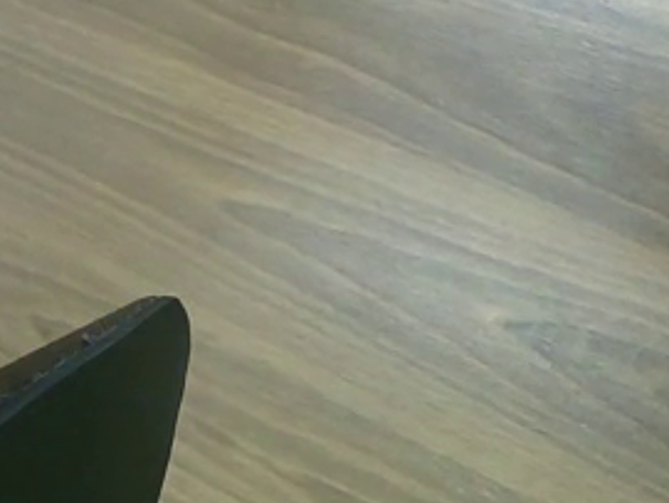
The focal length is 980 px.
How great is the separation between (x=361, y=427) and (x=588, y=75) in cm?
12.4

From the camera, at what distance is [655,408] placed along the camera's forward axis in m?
0.25

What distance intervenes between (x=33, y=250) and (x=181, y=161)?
0.236 ft

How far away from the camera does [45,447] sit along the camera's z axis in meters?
0.11

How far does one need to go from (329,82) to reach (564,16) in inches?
2.88

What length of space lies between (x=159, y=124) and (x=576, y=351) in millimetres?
150

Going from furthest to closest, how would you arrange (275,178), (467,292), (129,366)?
(275,178) → (467,292) → (129,366)

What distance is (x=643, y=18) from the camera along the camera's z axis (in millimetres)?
236

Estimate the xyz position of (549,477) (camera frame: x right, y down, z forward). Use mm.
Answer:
(59, 62, 267)

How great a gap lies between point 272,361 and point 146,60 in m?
0.10

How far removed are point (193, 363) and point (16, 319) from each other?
0.08 m

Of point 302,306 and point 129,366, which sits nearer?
point 129,366

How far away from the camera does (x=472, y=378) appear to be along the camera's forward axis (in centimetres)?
27.5

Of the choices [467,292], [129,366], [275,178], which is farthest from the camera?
[275,178]

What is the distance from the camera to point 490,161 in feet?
0.86

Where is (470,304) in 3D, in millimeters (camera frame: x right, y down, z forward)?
(38, 15, 272)

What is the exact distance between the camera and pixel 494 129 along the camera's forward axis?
261 millimetres

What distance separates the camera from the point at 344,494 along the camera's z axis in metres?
0.30

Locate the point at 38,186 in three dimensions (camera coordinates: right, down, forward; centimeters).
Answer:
(-9.9, -2.3, 35.0)

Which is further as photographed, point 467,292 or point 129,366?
point 467,292

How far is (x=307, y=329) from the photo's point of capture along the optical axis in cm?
30.1

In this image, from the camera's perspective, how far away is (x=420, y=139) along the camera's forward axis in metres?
0.27
